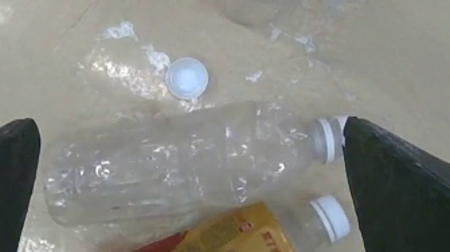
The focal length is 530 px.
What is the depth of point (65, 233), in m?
0.39
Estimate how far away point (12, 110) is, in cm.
39.2
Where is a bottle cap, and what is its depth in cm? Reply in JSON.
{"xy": [328, 207], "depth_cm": 36.0}
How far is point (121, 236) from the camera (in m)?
0.39
